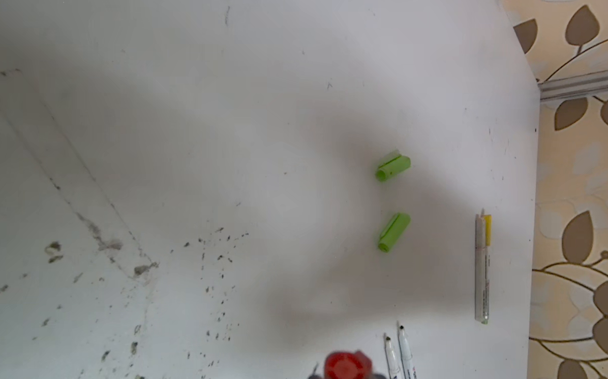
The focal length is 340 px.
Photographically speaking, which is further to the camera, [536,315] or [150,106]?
[536,315]

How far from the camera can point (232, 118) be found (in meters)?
0.189

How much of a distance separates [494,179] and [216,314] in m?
0.456

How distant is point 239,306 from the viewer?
0.188 meters

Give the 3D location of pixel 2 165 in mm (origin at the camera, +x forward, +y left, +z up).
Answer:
(130, 101, 7)

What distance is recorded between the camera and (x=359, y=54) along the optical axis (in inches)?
10.42

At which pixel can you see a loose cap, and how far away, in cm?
(392, 168), 27.8 cm

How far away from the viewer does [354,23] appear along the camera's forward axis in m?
0.261

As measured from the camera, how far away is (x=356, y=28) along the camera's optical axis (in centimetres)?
26.3

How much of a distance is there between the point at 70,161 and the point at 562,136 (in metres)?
0.895

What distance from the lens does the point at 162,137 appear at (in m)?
0.165

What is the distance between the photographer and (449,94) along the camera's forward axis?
378 mm

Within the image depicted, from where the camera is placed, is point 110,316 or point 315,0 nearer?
point 110,316

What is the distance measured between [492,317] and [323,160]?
407 mm

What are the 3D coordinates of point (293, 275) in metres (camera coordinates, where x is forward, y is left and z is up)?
(0.214, 0.005, -0.051)

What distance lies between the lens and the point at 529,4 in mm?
551

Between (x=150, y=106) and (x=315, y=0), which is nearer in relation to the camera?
(x=150, y=106)

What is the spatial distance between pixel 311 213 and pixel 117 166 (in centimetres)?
11.3
